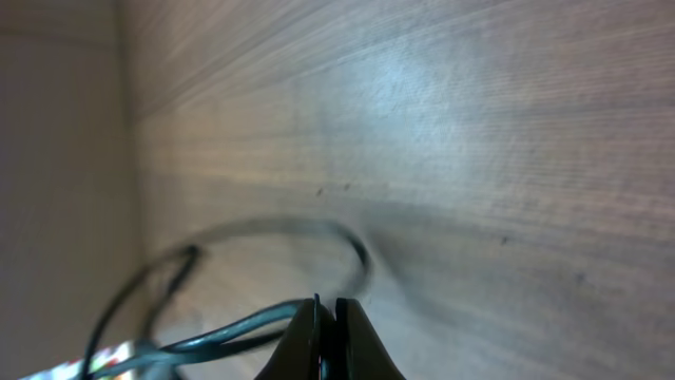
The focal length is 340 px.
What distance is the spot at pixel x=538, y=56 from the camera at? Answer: Maybe 16.8 centimetres.
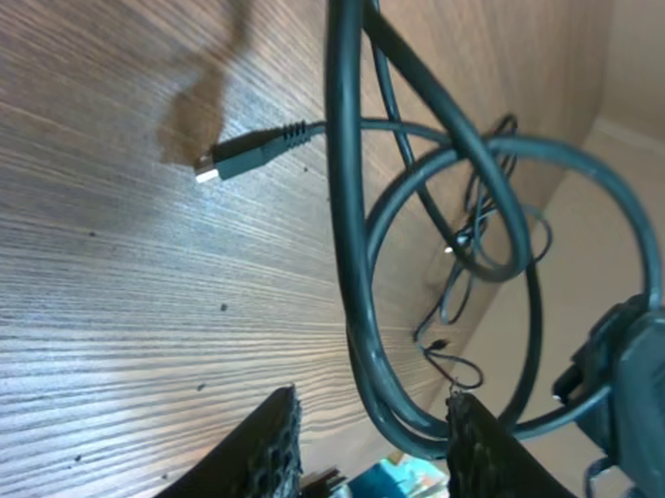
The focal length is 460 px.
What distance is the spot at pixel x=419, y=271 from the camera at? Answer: Maybe 49.9 centimetres.
